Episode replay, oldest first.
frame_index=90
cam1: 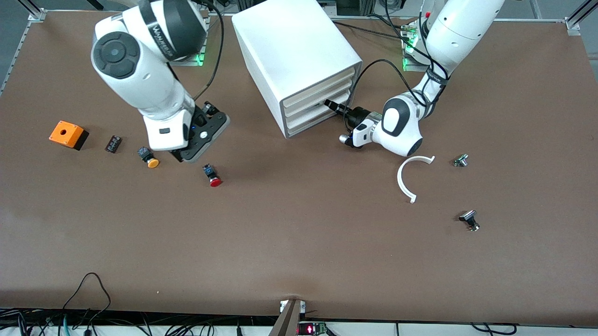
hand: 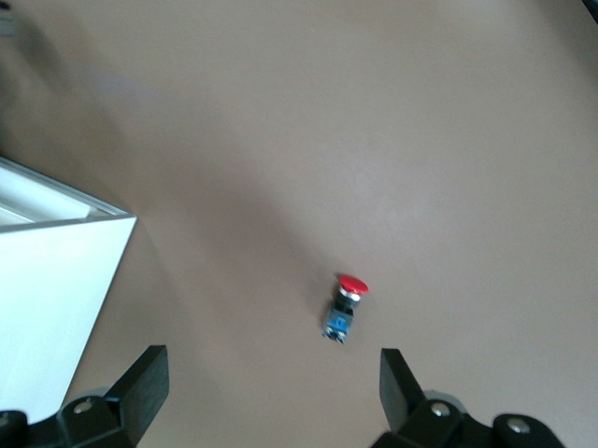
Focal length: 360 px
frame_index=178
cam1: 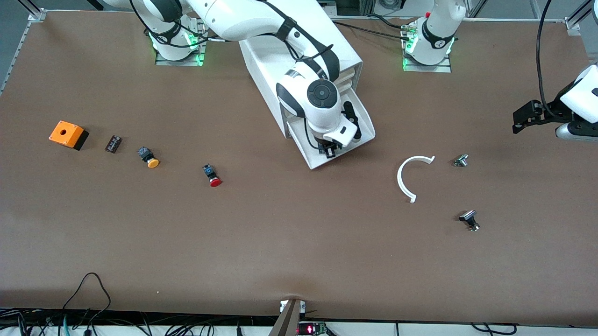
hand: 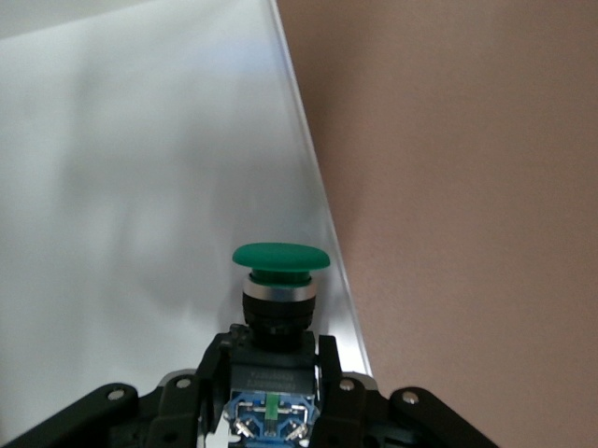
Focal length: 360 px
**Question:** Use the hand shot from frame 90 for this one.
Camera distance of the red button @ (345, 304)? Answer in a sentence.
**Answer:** It's about 0.447 meters away.

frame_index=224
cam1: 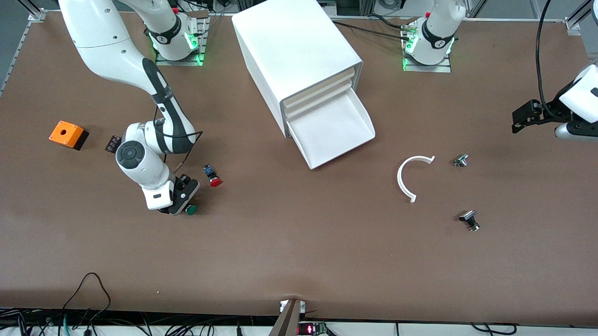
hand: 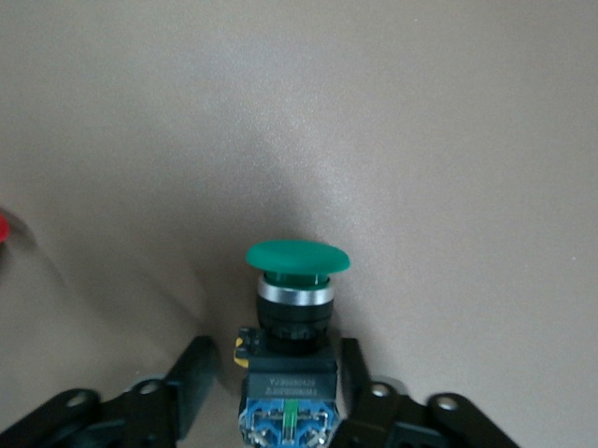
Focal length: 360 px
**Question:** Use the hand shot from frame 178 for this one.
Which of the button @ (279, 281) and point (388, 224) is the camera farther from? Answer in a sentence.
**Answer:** That would be point (388, 224).

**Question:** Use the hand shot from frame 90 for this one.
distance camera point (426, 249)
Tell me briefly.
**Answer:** Around 0.467 meters.

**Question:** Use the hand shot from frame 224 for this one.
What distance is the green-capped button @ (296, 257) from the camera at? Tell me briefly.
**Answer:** Maybe 0.128 meters.

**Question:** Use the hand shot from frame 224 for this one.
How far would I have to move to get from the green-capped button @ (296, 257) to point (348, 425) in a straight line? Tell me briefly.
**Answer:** About 0.056 meters apart.

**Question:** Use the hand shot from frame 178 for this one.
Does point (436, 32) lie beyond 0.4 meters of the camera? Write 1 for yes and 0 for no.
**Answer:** 0

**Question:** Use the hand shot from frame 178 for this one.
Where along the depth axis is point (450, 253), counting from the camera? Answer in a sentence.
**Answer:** Point (450, 253) sits about 0.244 meters away.

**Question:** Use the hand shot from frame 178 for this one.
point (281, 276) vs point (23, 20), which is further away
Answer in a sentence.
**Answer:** The farther one is point (23, 20).

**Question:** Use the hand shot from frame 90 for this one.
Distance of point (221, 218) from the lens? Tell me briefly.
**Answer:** 0.481 meters or so.

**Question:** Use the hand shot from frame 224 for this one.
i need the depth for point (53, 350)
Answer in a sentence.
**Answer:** The depth is 0.145 meters.

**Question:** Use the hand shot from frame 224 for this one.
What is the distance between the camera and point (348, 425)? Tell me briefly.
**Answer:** Close to 0.092 meters.

